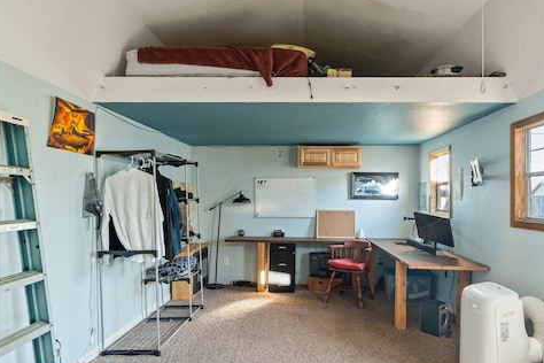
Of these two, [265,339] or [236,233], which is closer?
[265,339]

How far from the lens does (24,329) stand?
6.13 ft

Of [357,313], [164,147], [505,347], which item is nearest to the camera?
[505,347]

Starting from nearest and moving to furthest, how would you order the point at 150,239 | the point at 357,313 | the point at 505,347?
the point at 505,347 → the point at 150,239 → the point at 357,313

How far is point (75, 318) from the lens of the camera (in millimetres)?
2524

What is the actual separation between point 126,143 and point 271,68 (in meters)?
1.63

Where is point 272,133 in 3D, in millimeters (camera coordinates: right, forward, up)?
(30, 3932, 581)

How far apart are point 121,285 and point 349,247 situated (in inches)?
102

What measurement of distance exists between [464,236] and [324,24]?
8.69 ft

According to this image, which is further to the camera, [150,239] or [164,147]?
[164,147]

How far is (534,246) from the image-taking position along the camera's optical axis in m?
2.10

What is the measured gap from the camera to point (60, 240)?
242 centimetres

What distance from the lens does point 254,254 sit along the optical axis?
4.85m

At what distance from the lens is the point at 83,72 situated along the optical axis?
2549mm

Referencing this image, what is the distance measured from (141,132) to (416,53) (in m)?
3.04

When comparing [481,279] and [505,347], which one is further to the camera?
[481,279]

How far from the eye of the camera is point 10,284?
1.75m

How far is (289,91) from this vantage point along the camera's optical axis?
2.57 metres

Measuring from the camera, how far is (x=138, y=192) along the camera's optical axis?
9.48 ft

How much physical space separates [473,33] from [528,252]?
184 centimetres

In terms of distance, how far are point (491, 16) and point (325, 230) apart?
3273mm

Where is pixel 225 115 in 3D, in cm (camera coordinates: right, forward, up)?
(-41, 303, 61)

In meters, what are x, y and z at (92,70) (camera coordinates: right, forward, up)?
(-1.35, 2.62, 0.84)
